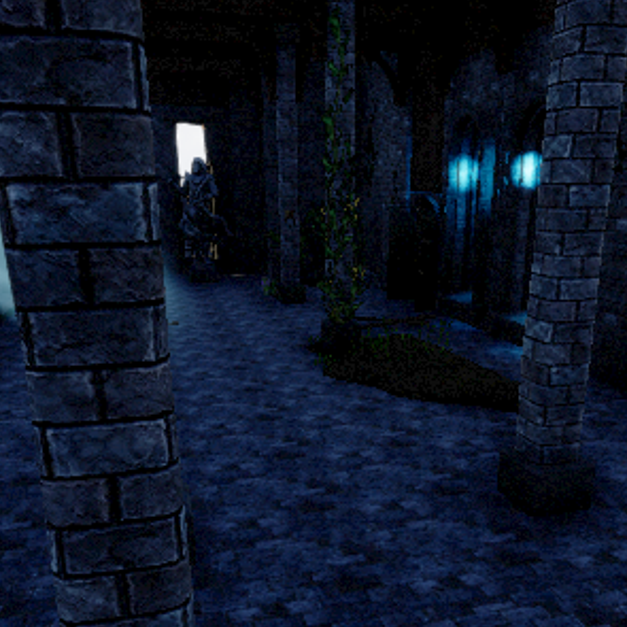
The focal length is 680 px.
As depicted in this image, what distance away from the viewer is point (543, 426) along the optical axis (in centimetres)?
649

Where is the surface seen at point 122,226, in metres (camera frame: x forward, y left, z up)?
(2.35, 0.62, 0.26)

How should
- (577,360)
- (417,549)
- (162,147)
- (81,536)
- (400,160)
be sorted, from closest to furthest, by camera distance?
1. (81,536)
2. (417,549)
3. (577,360)
4. (400,160)
5. (162,147)

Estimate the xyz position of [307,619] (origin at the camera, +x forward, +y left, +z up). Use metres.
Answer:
(4.92, 0.05, -2.37)

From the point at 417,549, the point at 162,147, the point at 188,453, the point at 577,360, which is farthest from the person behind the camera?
the point at 162,147

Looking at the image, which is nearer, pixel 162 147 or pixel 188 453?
pixel 188 453

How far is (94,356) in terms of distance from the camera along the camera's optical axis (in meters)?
2.40

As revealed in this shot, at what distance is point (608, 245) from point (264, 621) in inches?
352

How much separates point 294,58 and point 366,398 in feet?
37.7

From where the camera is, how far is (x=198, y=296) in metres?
21.4

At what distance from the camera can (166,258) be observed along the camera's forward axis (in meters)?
26.7

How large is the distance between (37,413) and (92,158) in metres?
0.89

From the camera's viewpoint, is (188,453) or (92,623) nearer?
(92,623)

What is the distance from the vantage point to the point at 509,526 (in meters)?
6.34

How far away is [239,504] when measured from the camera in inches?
273

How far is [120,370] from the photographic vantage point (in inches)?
95.5

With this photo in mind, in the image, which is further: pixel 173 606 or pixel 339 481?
pixel 339 481

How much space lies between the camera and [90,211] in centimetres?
232

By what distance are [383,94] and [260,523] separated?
1797 centimetres

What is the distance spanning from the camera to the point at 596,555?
5.75 metres

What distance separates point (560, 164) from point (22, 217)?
199 inches

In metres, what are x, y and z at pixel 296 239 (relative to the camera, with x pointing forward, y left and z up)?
(19.73, 0.42, 1.90)

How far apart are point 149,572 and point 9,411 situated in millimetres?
8636
